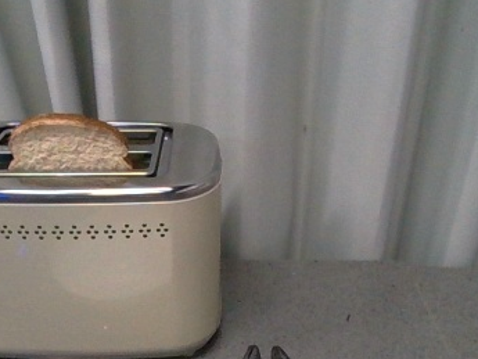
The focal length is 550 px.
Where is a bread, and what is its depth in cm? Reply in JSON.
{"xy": [51, 143], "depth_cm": 42.2}
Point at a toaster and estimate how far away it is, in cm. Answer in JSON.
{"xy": [63, 265], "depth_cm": 43.8}
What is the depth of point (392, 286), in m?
0.61
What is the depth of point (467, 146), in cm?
59.1
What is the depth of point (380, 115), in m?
0.57
